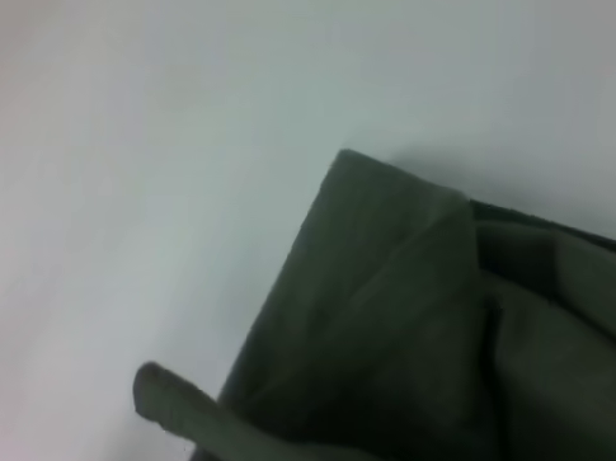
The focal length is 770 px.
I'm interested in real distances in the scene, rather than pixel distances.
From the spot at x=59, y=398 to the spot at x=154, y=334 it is 0.067 m.
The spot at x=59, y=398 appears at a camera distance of 0.398 m.
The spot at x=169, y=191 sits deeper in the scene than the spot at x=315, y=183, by 0.057 m.
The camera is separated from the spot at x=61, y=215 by 0.450 m.
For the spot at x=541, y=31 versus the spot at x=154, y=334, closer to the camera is the spot at x=541, y=31.
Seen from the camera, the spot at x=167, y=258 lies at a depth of 0.388 m.
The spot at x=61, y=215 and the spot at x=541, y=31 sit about 0.285 m from each other.
